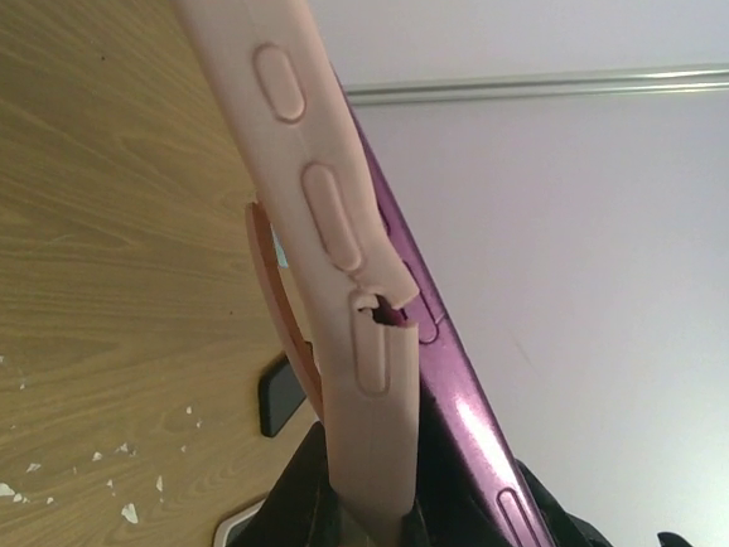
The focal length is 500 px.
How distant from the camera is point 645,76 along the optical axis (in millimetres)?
725

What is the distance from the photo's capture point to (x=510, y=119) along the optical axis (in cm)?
78.3

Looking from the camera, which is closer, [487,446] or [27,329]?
[487,446]

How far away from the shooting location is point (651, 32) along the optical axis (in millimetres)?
620

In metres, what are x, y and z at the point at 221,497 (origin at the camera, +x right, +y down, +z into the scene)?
(-0.141, 0.220, 0.485)

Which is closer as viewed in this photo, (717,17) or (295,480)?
(295,480)

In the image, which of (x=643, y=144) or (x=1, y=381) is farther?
(x=643, y=144)

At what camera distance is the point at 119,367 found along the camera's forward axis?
0.34 metres

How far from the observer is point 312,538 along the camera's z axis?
0.06 meters

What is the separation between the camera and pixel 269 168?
5.5cm

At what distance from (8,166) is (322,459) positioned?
270 mm

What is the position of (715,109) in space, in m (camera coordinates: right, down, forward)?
(0.516, -0.242, 0.716)

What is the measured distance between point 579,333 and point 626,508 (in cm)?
25.6

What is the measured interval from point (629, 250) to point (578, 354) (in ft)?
0.57

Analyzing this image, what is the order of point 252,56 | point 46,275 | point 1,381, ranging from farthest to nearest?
point 46,275
point 1,381
point 252,56

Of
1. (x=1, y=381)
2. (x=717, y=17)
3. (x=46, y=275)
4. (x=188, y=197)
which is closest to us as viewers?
(x=1, y=381)

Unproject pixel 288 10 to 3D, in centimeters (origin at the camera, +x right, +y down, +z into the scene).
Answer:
(-0.8, -2.8, 5.2)

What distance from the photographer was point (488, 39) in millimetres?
657

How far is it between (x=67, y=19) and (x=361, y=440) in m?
0.34

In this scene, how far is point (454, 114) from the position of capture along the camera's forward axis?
2.640ft

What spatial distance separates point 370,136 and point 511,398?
1.575 feet

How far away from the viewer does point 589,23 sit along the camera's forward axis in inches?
23.89

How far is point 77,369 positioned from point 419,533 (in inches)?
12.14
